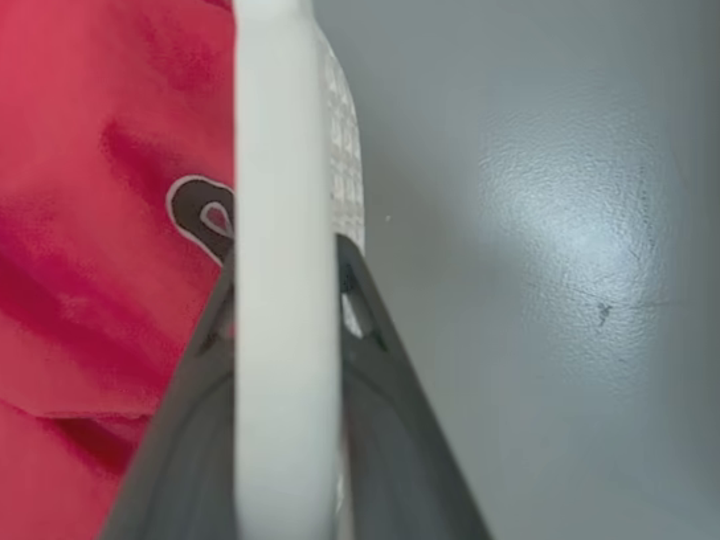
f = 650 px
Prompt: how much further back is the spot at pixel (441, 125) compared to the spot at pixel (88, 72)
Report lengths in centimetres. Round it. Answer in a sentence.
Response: The spot at pixel (441, 125) is farther by 7 cm.

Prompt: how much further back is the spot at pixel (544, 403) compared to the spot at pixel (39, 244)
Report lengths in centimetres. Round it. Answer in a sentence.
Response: The spot at pixel (544, 403) is farther by 7 cm.

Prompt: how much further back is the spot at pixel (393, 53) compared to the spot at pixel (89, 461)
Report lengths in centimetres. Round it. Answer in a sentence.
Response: The spot at pixel (393, 53) is farther by 5 cm.

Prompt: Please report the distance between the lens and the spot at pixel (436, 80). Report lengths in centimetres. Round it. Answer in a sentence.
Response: I'd estimate 22 cm.

